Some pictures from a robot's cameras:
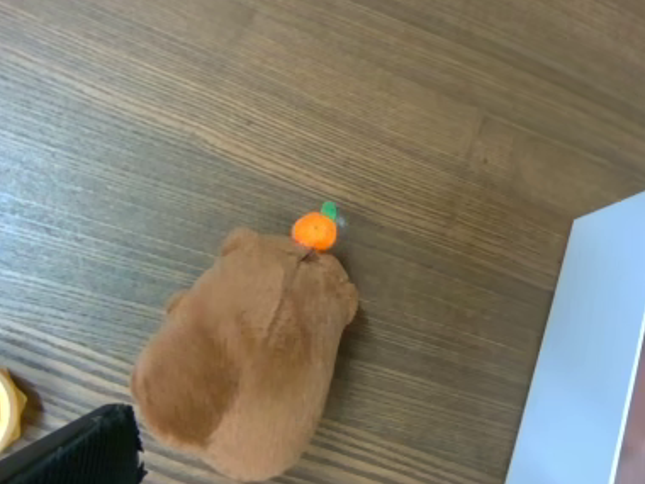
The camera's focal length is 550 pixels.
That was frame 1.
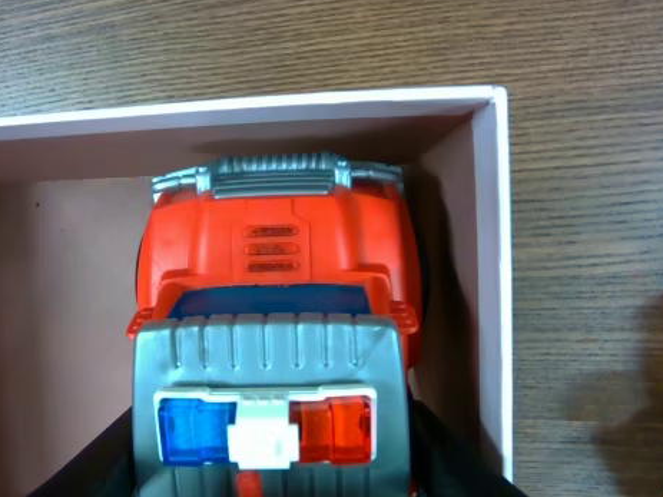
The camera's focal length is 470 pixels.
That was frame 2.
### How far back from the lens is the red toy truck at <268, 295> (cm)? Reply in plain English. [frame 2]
The camera sees the red toy truck at <268, 295> at a depth of 8.3 cm.

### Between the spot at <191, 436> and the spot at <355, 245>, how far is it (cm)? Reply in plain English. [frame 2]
The Euclidean distance from the spot at <355, 245> to the spot at <191, 436> measures 4.4 cm.

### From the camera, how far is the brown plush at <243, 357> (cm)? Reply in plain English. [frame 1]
As far as I can tell, the brown plush at <243, 357> is 22.8 cm from the camera.

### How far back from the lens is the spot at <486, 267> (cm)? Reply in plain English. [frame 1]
From the lens, the spot at <486, 267> is about 34.4 cm away.

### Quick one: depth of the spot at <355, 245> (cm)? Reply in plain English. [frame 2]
The depth of the spot at <355, 245> is 9.0 cm.

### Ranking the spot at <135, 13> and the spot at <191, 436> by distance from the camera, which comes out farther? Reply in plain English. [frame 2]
Comparing how far the spot at <135, 13> and the spot at <191, 436> are from the camera, the farther is the spot at <135, 13>.

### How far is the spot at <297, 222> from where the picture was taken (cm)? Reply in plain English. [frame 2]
The picture puts the spot at <297, 222> at a depth of 9.0 cm.

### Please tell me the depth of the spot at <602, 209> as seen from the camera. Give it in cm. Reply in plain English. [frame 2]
The camera is separated from the spot at <602, 209> by 16.2 cm.

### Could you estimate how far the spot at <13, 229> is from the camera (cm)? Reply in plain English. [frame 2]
Along the camera's viewing axis, the spot at <13, 229> is 16.7 cm out.

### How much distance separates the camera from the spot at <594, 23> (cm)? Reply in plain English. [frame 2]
The spot at <594, 23> has a depth from the camera of 15.8 cm.

